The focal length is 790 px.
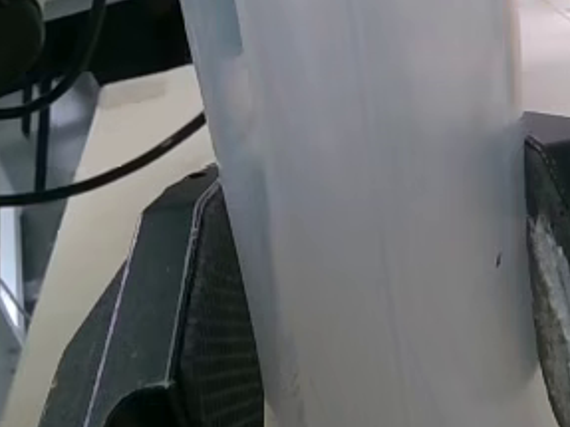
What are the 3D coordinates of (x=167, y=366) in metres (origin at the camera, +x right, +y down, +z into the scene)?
(-0.009, 0.012, 0.063)

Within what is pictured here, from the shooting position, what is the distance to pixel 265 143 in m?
0.08

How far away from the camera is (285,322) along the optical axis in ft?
0.27

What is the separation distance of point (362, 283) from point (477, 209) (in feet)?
0.04

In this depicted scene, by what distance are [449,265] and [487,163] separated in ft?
0.04

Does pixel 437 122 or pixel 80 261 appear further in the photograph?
pixel 80 261

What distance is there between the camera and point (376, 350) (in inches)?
3.26

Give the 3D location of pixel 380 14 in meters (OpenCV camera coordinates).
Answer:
(0.009, -0.018, 0.070)

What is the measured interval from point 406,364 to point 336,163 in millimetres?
24

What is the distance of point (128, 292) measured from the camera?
0.235 feet

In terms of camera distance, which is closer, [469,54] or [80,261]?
[469,54]

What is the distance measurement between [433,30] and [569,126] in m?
0.02

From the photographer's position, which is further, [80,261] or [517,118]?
[80,261]

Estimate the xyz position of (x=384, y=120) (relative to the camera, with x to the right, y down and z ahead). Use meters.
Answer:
(0.009, -0.009, 0.073)

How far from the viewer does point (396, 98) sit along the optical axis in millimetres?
72

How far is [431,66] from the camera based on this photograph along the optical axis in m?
0.07

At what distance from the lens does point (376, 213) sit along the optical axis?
76mm

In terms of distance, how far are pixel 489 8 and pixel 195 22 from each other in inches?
1.13

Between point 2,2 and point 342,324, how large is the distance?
0.910 feet

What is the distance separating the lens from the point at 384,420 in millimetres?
87

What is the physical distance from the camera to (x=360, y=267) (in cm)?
7.8
